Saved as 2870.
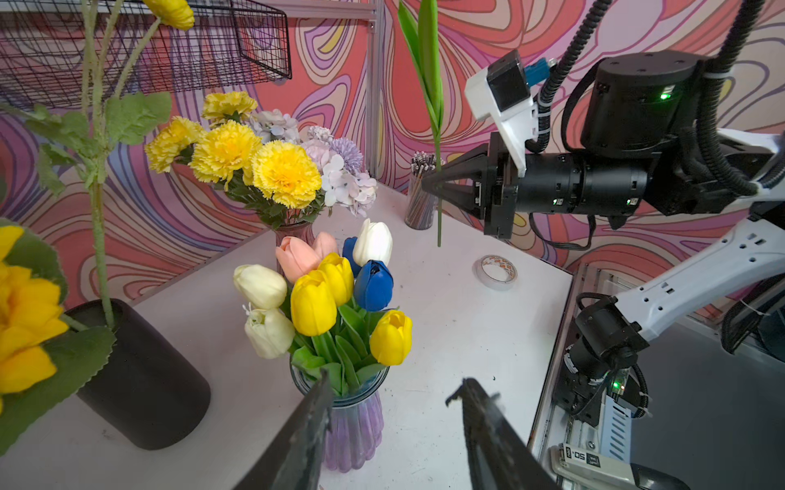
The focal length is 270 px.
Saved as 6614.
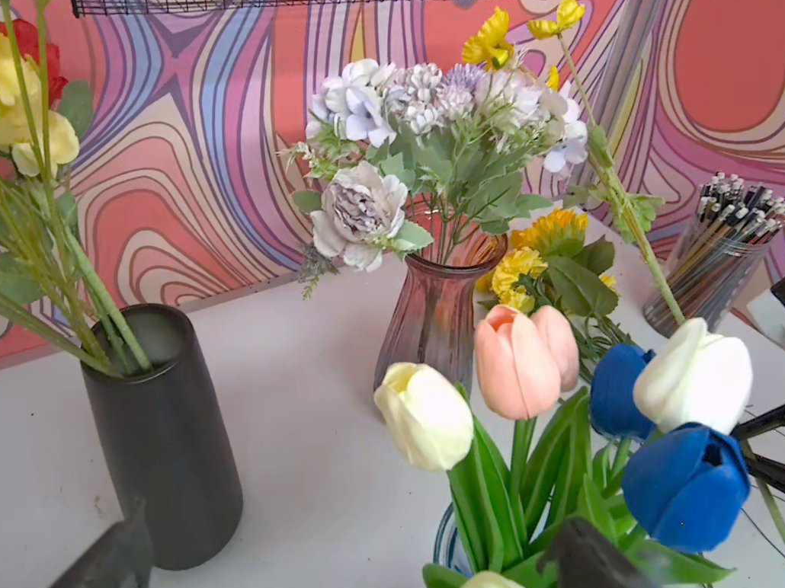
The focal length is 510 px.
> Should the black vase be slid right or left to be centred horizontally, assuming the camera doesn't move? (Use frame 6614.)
Right.
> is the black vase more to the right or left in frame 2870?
Left.
